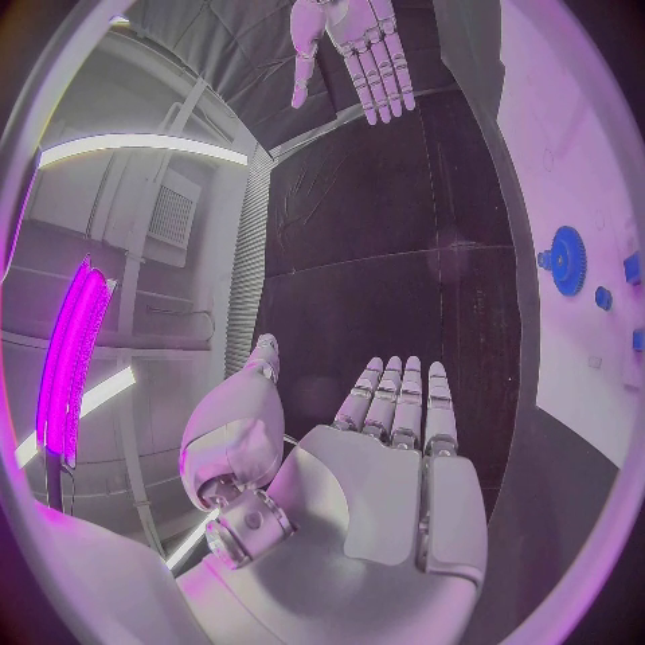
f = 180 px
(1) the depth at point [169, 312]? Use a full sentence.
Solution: The camera is separated from point [169, 312] by 1170 millimetres.
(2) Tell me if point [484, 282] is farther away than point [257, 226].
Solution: no
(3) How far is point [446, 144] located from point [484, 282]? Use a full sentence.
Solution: Point [484, 282] lies at a distance from point [446, 144] of about 521 millimetres.
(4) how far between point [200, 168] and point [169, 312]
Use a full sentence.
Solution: The real-world distance between point [200, 168] and point [169, 312] is approximately 1120 millimetres.
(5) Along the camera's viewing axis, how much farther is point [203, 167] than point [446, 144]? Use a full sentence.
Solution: Behind point [446, 144], at a greater camera distance, sits point [203, 167], by 727 millimetres.
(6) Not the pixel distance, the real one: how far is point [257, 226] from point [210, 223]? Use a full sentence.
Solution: Measured in 3D, the distance from point [257, 226] to point [210, 223] is 704 millimetres.
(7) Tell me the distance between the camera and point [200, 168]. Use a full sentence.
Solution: Relative to the camera, point [200, 168] sits at a depth of 1263 millimetres.
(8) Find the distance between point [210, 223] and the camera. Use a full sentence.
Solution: Point [210, 223] appears at a camera distance of 1408 millimetres.
